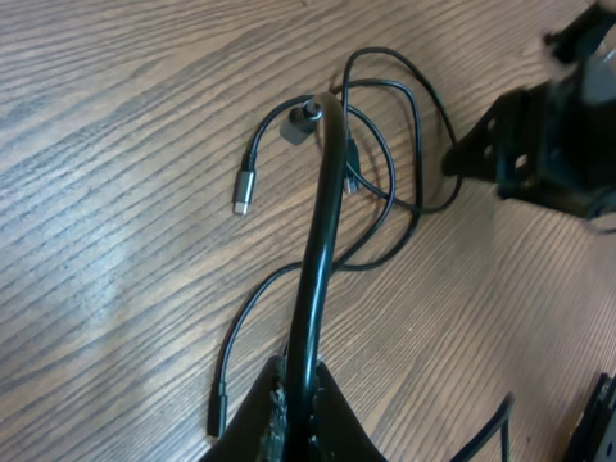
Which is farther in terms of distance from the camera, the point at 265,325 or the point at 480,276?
the point at 480,276

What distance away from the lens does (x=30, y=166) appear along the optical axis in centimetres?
21.4

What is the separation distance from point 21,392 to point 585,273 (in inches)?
22.37

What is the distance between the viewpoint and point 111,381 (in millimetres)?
218

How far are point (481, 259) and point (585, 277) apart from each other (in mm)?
199

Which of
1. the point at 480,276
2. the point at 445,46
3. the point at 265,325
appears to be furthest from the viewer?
the point at 445,46

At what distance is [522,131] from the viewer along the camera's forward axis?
0.927ft

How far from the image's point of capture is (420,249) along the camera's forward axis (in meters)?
0.359

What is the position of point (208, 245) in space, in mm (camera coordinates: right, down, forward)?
(-62, 9, 259)

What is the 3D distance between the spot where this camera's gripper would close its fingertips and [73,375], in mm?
168

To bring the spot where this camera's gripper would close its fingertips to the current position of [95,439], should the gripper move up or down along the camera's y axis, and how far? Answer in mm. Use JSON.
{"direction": "down", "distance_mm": 73}

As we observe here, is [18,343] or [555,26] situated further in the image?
[555,26]

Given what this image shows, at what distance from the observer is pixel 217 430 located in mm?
241

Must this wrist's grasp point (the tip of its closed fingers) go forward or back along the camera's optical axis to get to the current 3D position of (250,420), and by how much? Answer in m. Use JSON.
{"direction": "back", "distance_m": 0.031}

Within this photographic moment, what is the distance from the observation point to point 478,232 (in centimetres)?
40.6

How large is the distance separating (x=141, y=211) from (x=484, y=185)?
0.333 meters

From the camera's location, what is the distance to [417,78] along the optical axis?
0.396 m

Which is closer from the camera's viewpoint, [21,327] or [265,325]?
[21,327]

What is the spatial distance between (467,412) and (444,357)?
5.4 cm

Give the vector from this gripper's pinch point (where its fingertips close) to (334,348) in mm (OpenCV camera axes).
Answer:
(21, 49, 201)

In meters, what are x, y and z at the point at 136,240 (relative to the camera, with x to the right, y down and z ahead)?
(-0.098, 0.005, 0.236)

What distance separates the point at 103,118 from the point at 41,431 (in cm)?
16.7

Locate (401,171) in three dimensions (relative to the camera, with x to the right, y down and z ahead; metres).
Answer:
(0.080, -0.052, 0.362)

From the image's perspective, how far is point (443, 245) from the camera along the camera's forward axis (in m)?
0.376

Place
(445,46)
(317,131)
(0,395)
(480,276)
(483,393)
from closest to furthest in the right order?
(0,395)
(317,131)
(483,393)
(480,276)
(445,46)

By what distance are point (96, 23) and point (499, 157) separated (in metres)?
0.270

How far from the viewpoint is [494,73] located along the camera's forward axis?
18.53 inches
